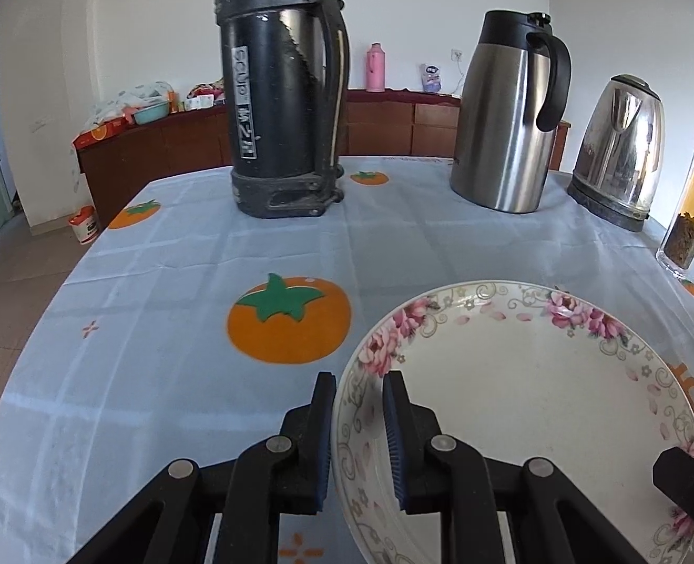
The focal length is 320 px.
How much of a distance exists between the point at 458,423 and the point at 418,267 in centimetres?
15.3

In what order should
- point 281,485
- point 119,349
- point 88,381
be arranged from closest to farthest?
1. point 281,485
2. point 88,381
3. point 119,349

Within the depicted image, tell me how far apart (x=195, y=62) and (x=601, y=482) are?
8.771 ft

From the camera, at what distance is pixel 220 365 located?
7.49 inches

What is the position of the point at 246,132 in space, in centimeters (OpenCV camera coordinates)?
(-10.0, -14.9, 28.8)

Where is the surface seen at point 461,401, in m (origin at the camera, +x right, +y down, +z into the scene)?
(0.057, 0.059, 0.145)

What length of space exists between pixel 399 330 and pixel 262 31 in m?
0.283

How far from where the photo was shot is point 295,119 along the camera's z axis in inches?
11.19

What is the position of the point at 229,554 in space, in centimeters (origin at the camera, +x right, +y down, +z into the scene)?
(-2.1, 4.6, 3.8)

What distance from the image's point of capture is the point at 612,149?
33.9 centimetres

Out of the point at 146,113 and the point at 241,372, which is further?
the point at 146,113

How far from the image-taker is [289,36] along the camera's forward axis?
231mm

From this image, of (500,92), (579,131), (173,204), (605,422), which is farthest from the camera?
(579,131)

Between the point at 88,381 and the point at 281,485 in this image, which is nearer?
the point at 281,485

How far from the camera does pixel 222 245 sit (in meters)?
0.302

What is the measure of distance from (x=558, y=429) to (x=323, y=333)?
15.5 cm

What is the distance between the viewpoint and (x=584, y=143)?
390mm

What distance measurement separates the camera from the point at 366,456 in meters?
0.104

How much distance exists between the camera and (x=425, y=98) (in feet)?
5.981

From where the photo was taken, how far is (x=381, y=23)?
5.541 ft

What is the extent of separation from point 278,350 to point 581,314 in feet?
0.621

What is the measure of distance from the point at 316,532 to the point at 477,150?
15.75 inches

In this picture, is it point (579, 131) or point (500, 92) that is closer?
point (500, 92)
